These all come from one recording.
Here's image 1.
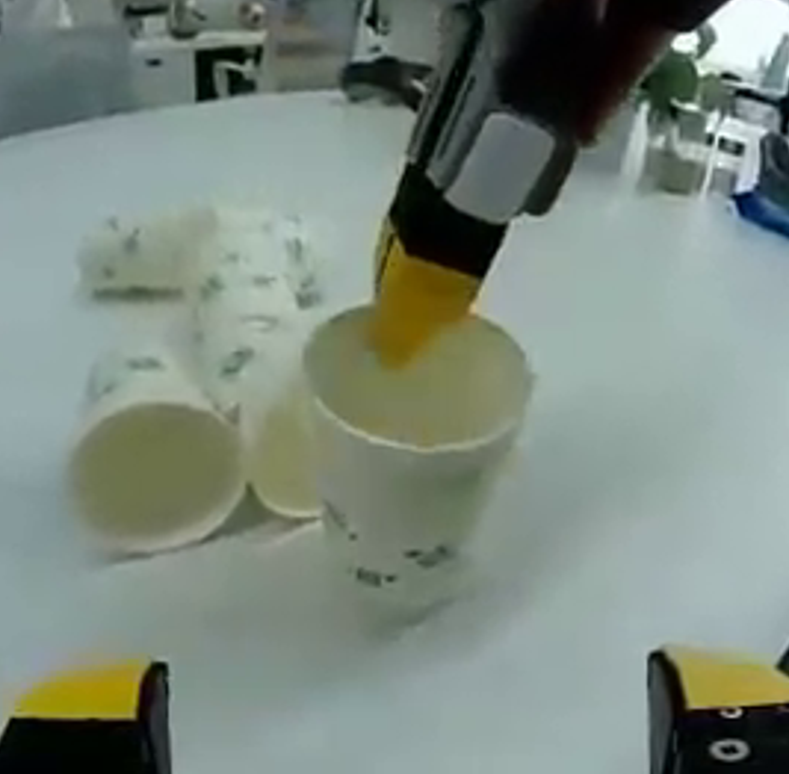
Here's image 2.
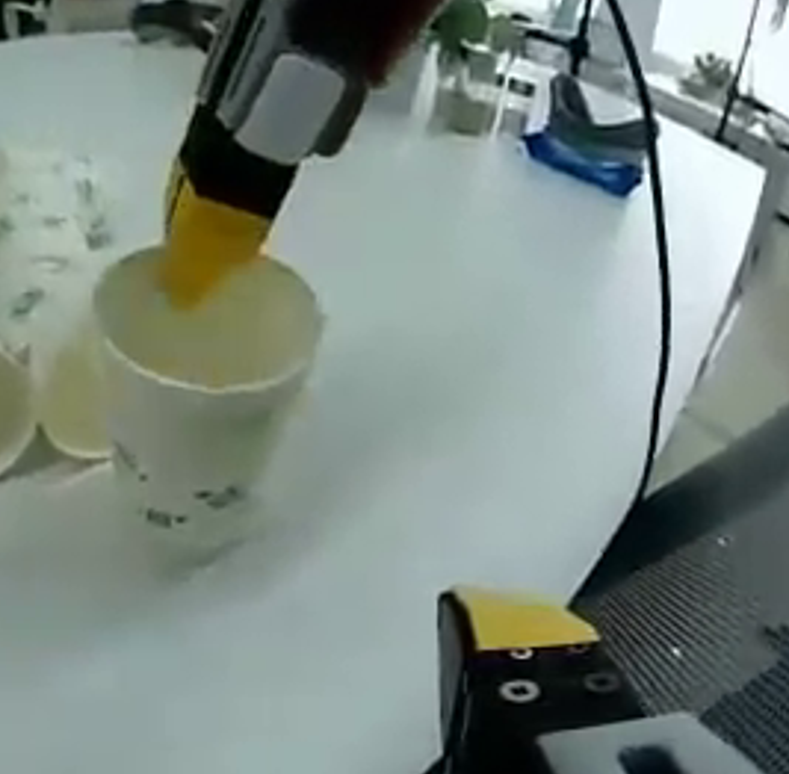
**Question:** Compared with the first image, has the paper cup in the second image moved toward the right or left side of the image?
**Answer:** left

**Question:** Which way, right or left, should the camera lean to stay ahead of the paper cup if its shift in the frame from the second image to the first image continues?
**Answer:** right

